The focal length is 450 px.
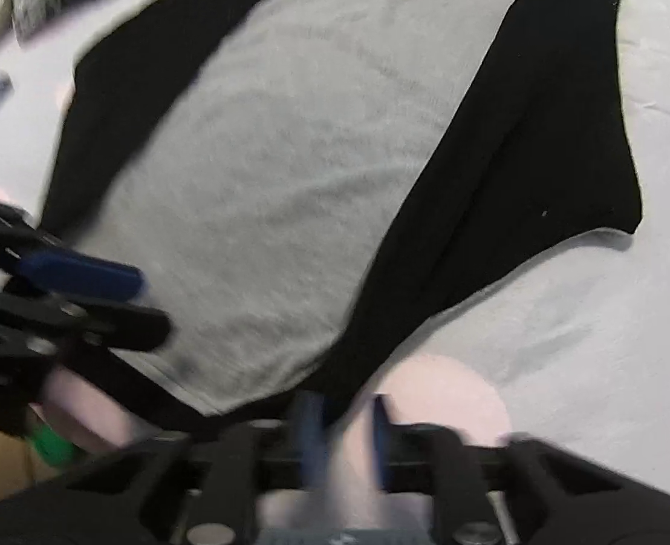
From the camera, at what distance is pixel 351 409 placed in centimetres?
19.5

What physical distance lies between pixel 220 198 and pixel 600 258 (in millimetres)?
214

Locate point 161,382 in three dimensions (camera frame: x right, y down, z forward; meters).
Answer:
(-0.085, 0.052, 0.204)

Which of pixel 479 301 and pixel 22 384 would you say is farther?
pixel 479 301

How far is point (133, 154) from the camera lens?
0.876 feet

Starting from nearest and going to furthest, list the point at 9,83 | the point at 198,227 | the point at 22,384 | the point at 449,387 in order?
1. the point at 22,384
2. the point at 449,387
3. the point at 198,227
4. the point at 9,83

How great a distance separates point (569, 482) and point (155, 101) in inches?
12.50

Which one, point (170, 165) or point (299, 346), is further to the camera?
point (170, 165)

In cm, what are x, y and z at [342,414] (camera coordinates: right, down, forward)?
(0.3, 6.2, 19.2)

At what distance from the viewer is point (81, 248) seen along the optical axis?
0.240 m

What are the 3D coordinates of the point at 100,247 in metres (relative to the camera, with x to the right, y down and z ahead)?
(-0.137, -0.016, 0.239)

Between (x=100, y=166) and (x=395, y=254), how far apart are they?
19.6 cm

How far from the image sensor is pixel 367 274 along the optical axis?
0.720 ft

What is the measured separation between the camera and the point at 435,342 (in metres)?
0.205

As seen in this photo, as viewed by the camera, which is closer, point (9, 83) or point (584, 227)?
point (584, 227)

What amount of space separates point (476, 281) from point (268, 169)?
130 millimetres

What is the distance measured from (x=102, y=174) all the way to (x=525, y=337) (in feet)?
0.868

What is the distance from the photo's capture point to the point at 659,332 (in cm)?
19.8

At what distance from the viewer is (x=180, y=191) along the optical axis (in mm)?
251

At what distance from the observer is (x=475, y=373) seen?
0.650 feet

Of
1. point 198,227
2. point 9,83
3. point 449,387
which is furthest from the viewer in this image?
point 9,83

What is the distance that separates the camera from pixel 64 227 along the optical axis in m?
0.244

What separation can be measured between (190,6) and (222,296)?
0.281 metres
